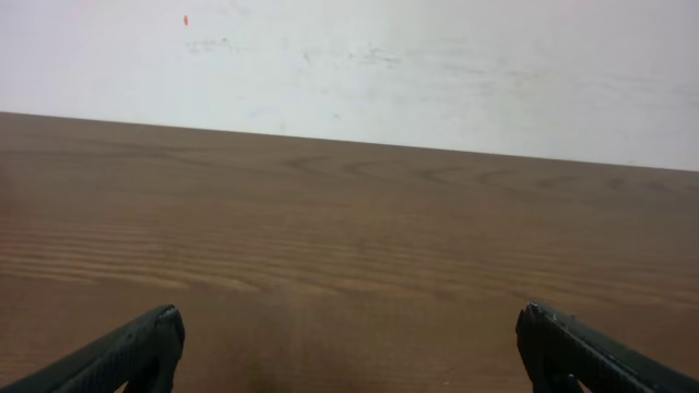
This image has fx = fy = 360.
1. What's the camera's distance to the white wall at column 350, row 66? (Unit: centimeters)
roughly 55.1 cm
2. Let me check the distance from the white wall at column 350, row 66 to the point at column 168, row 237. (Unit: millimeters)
roughly 362 mm
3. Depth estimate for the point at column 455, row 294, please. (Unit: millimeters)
roughly 337 mm
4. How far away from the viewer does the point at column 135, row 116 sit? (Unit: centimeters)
roughly 57.3 cm
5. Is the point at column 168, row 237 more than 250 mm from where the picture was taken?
yes
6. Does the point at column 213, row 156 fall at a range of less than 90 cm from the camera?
yes
